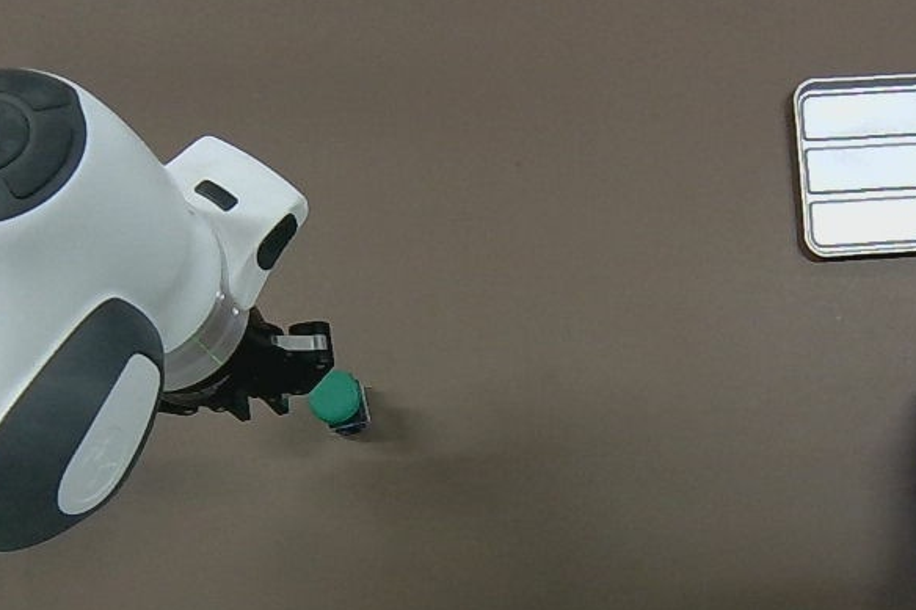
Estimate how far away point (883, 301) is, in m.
0.863
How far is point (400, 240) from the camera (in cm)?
86.9
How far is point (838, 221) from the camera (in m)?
0.868
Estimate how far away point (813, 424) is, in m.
0.853
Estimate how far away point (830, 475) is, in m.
0.848
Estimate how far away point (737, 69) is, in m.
0.879
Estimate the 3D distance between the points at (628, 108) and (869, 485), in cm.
36.0
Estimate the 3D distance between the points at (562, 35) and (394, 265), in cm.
23.6
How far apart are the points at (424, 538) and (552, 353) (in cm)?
17.8
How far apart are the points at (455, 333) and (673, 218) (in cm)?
20.0
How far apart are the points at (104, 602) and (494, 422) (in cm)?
33.6
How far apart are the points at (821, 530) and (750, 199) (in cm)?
27.3
